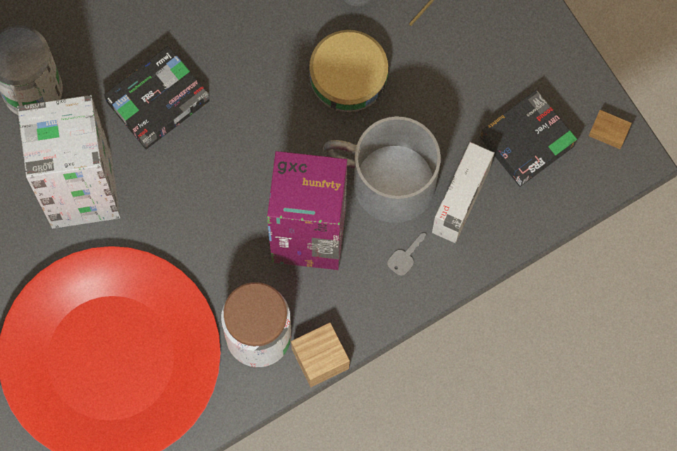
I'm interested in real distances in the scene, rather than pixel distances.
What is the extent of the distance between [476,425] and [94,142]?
110.2 centimetres

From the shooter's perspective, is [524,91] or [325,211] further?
[524,91]

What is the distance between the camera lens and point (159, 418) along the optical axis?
2.22 metres

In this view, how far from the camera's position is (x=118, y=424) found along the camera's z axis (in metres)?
2.23

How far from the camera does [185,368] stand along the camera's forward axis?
7.347ft

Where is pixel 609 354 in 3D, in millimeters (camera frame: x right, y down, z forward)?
(391, 185, 3064)

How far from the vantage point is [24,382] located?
7.314 feet

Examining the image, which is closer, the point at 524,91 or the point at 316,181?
the point at 316,181

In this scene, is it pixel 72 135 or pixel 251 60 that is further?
pixel 251 60

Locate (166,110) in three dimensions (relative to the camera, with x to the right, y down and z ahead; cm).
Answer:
(-18.6, -12.4, 228.9)

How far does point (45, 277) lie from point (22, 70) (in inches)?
8.72

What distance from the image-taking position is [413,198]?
7.226 ft

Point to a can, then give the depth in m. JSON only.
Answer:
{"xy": [27, 68], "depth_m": 2.202}

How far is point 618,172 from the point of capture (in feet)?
7.56

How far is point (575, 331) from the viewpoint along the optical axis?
10.079 feet

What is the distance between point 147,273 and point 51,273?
0.10 m

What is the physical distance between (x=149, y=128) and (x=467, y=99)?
0.35m

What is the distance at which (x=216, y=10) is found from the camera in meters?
2.35
